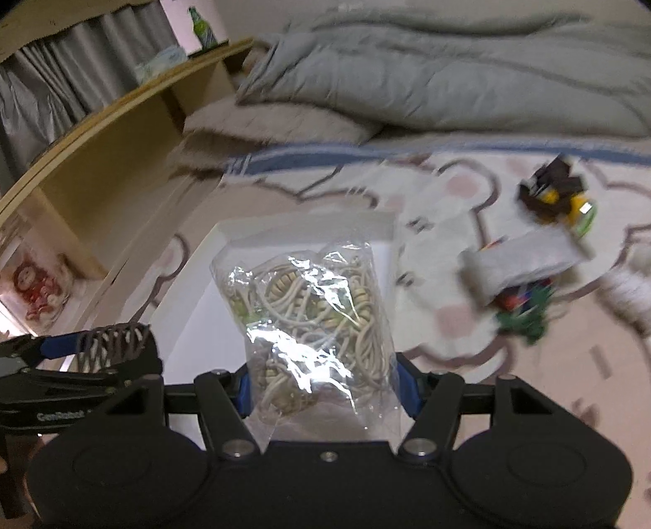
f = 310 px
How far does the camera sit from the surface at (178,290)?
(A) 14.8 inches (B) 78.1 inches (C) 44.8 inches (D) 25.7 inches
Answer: A
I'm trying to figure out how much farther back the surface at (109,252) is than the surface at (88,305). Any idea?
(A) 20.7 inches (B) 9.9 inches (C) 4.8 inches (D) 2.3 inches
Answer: C
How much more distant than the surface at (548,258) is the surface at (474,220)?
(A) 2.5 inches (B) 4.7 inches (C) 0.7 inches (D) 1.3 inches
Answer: B
